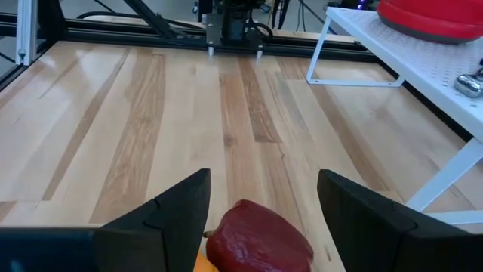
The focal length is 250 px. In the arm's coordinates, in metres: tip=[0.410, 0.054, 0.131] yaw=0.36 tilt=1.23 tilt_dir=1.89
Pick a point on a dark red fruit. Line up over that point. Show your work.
Dark red fruit: at (258, 234)
Going straight down, the gripper lands at: (242, 267)
Error right in the picture ≈ 0.012 m
Error up in the picture ≈ 0.022 m
Picture right, in the arm's axes = (cos(yaw), sin(yaw)) = (cos(0.36), sin(0.36)) = (0.936, 0.352)
Picture up, in the arm's axes = (-sin(yaw), cos(yaw)) = (-0.352, 0.936)
Move = error right × picture right + error up × picture up = 0.012 × (0.936, 0.352) + 0.022 × (-0.352, 0.936) = (0.003, 0.025) m
Target = tip + move = (0.410, 0.054) + (0.003, 0.025) = (0.413, 0.079) m
Distance to move = √(0.003² + 0.025²) = 0.025 m
Lined up already (within 0.02 m)? 0.025 ≥ 0.02, so no
